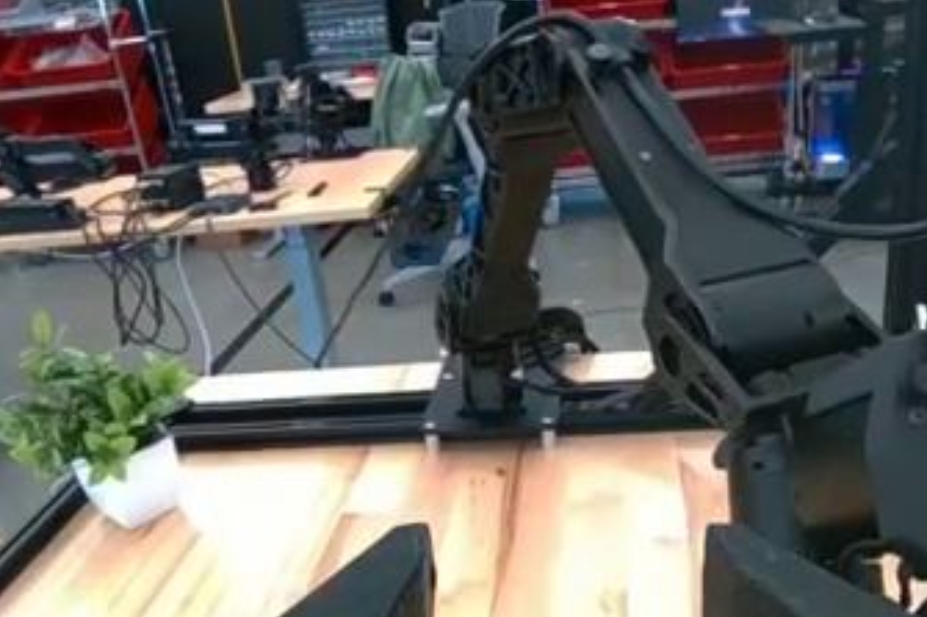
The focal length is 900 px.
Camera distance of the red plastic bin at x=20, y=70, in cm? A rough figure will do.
Along the camera's viewing axis, the red plastic bin at x=20, y=70 is 458 centimeters out.
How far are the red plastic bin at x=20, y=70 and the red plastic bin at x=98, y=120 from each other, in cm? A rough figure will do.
A string stretched from the red plastic bin at x=20, y=70 to the red plastic bin at x=98, y=120 would measure 43 centimeters.
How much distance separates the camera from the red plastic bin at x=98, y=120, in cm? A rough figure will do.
The distance from the camera to the red plastic bin at x=98, y=120 comes out to 469 centimeters.
